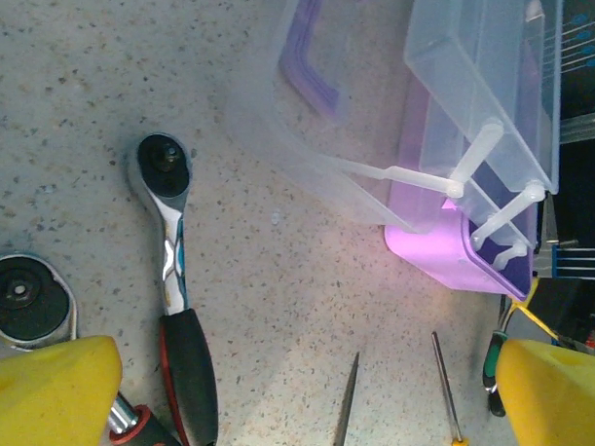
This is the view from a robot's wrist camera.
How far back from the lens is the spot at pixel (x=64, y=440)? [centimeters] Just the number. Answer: 7.5
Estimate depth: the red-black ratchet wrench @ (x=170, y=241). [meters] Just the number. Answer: 0.174
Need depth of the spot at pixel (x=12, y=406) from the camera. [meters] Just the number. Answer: 0.063
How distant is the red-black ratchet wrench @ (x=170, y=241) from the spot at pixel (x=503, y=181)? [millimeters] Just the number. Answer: 171
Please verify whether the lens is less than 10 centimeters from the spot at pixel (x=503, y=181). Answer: No
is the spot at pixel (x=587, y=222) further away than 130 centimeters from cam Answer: No
